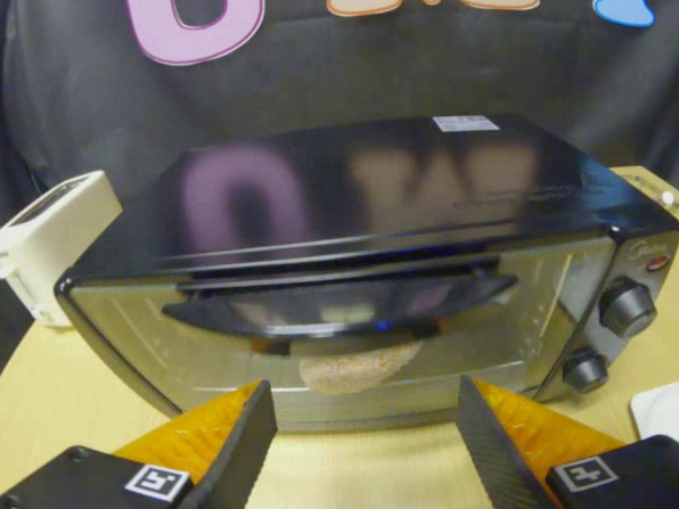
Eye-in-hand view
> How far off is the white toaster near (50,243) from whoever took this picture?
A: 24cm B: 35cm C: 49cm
B: 35cm
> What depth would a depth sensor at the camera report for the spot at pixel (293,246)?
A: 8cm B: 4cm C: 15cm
C: 15cm
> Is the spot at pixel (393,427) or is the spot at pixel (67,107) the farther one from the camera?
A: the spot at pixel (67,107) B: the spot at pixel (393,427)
A: the spot at pixel (67,107)
